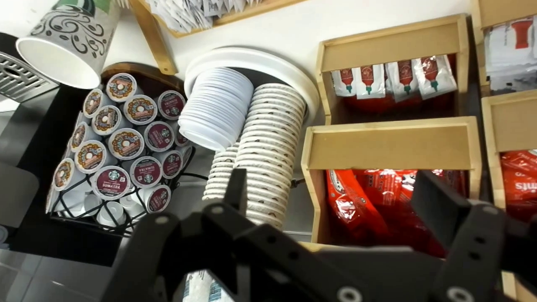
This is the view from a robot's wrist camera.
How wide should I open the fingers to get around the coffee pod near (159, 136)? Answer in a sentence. The span of the coffee pod near (159, 136) from edge to edge is 2 inches.
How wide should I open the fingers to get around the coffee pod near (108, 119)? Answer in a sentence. A grasp on the coffee pod near (108, 119) requires a jaw opening of about 2 inches.
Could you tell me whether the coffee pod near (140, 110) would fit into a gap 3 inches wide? Yes.
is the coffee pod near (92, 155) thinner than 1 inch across No.
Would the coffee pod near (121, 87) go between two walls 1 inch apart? No.
